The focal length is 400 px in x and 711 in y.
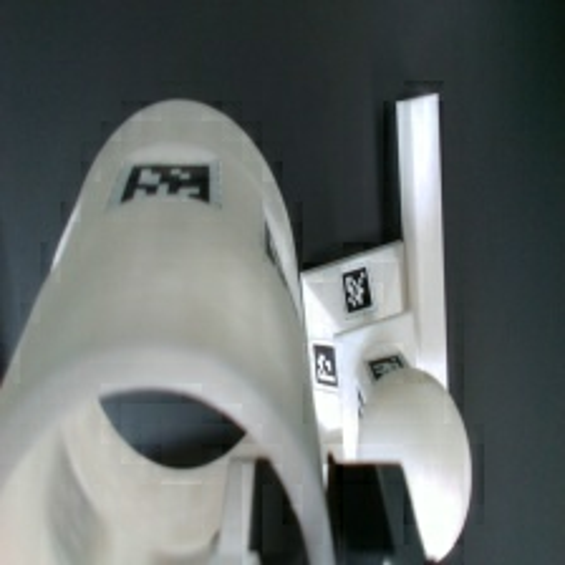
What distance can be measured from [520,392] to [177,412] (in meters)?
0.30

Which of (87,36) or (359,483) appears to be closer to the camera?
(359,483)

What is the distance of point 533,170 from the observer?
337mm

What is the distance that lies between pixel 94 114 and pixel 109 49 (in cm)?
3.0

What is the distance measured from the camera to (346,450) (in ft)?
0.93

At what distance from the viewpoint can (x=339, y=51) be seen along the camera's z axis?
0.31 m

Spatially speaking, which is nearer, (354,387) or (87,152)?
(354,387)

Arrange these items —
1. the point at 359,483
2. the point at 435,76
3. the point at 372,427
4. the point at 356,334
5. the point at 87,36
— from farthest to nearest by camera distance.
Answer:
1. the point at 435,76
2. the point at 87,36
3. the point at 356,334
4. the point at 372,427
5. the point at 359,483

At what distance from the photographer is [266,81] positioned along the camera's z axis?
0.31m

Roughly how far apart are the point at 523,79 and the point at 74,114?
14.00 inches

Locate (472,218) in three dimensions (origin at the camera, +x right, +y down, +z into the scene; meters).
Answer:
(0.158, -0.028, 0.338)

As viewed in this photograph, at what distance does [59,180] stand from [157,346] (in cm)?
28.5

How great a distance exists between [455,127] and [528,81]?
0.06 m

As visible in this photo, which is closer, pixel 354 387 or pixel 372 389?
pixel 372 389

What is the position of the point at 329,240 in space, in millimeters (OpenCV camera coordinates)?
(36, -17, 331)

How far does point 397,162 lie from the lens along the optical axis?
327mm

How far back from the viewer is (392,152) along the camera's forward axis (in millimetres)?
326

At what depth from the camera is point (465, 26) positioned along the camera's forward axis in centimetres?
31.8

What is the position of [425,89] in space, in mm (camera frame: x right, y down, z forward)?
(111, -85, 322)

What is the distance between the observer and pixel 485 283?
1.135 ft

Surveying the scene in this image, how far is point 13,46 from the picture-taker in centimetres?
29.4

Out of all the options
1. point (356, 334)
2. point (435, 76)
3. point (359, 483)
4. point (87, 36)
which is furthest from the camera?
point (435, 76)

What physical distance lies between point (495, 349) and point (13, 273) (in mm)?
403
